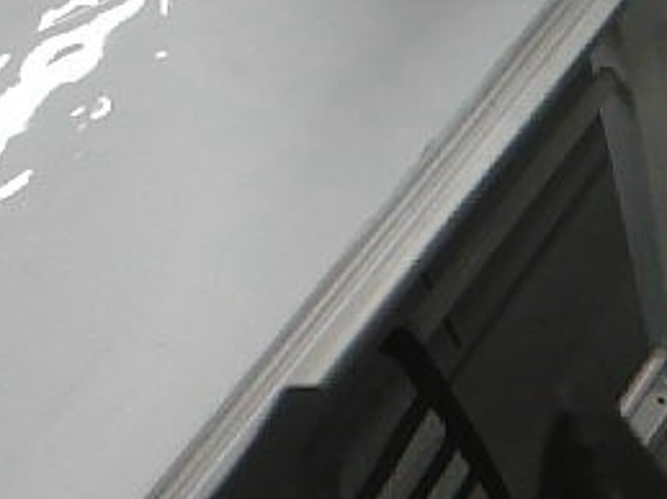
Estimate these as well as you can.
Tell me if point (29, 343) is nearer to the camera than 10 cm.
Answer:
no
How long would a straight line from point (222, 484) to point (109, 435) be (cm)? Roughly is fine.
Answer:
23 cm
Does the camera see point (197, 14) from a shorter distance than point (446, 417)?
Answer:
yes
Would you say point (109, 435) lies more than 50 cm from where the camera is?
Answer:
no
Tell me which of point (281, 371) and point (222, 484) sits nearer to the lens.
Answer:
point (222, 484)
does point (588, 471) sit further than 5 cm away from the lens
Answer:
yes
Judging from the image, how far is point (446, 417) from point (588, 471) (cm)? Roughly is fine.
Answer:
41 cm
